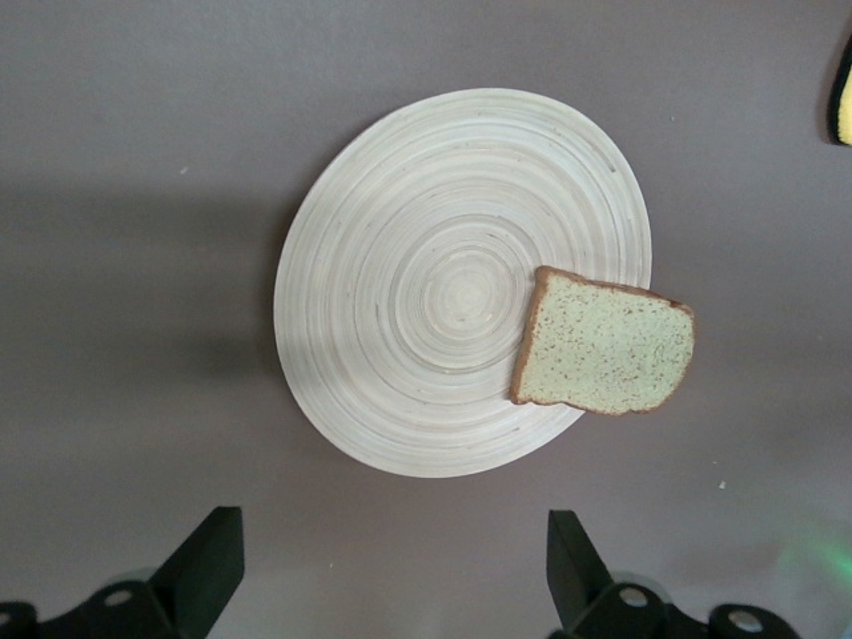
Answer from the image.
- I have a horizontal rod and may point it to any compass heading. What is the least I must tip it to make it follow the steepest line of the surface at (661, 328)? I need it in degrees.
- 17°.
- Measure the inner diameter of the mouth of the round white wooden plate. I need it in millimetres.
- 275 mm.
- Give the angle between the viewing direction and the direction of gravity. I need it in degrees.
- 29°.
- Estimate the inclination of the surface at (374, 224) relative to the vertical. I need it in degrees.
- 72°.
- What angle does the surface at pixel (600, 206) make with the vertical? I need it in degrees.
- 65°.
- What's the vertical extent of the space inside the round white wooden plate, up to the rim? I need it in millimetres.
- 30 mm.
